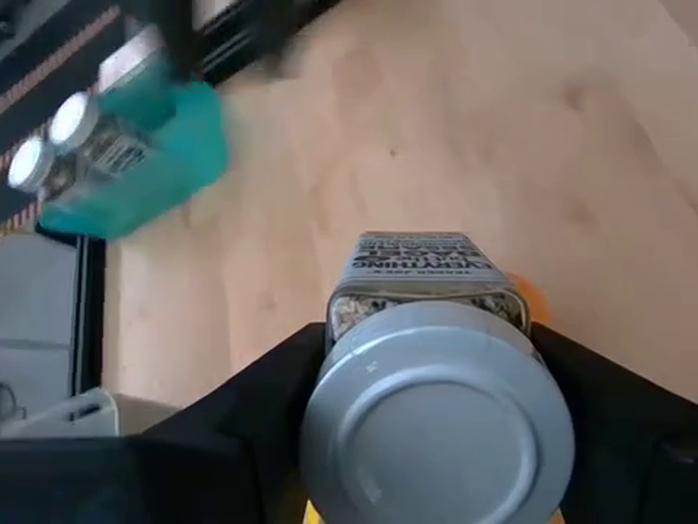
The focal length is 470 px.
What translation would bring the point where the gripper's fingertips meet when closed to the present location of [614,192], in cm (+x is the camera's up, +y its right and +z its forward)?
(6.1, 14.0, 16.1)

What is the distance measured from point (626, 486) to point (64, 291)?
7.992 feet

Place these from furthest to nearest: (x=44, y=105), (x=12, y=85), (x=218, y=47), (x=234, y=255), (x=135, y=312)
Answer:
(x=12, y=85) > (x=44, y=105) > (x=218, y=47) > (x=135, y=312) > (x=234, y=255)

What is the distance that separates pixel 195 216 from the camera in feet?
1.53

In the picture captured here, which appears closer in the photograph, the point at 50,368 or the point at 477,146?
the point at 477,146

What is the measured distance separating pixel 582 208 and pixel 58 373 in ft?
7.20

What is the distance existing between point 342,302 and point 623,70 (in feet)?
0.97

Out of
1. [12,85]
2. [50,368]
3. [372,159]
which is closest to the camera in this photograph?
[372,159]

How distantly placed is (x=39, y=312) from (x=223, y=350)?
2.21 metres

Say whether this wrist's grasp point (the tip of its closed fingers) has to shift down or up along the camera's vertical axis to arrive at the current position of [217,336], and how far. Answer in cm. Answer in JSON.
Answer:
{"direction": "down", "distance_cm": 4.3}

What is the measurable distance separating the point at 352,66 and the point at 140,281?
290 mm

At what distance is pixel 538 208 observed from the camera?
0.955ft

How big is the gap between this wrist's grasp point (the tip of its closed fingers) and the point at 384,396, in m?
0.04

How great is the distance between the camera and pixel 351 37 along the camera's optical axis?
43.2 cm

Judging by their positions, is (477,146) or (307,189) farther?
(307,189)

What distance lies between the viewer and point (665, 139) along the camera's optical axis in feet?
0.86

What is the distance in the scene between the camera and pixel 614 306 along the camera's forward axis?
0.822 feet

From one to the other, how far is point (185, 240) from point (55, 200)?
117mm

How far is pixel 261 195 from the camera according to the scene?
42.7 cm

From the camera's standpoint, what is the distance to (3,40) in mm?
3500

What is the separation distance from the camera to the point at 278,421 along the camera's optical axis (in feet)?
0.21

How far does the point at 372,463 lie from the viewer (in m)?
0.07

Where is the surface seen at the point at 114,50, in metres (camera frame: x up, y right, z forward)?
(1.126, -1.244, 2.589)

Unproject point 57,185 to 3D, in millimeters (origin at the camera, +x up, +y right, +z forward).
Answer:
(68, -258, 436)

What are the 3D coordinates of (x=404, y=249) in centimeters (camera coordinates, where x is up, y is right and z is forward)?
(0.3, 1.4, 12.0)

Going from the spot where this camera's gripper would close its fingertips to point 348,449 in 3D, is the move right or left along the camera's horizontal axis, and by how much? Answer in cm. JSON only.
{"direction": "left", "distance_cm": 1.8}

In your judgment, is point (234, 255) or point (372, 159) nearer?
point (372, 159)
